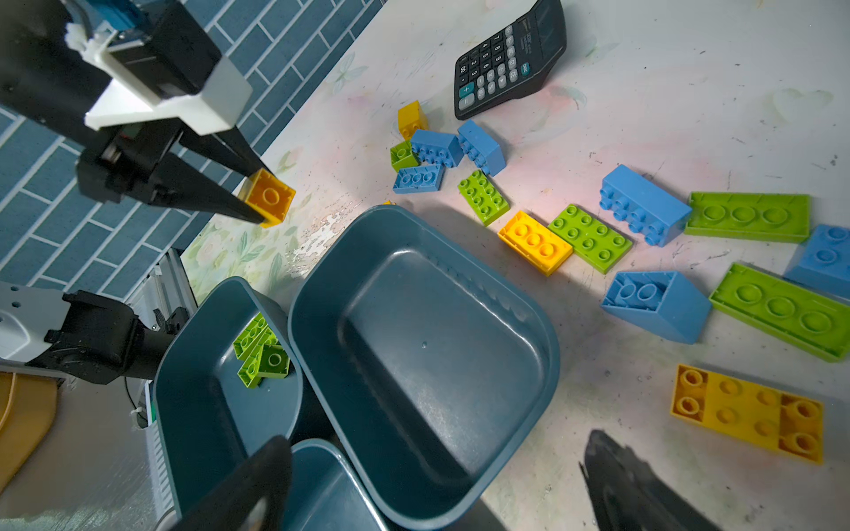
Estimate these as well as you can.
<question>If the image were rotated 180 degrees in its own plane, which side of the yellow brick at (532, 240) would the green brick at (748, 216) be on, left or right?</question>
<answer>left</answer>
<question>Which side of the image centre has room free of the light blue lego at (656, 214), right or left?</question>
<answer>left</answer>
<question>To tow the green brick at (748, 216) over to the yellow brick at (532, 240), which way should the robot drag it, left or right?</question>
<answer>left</answer>
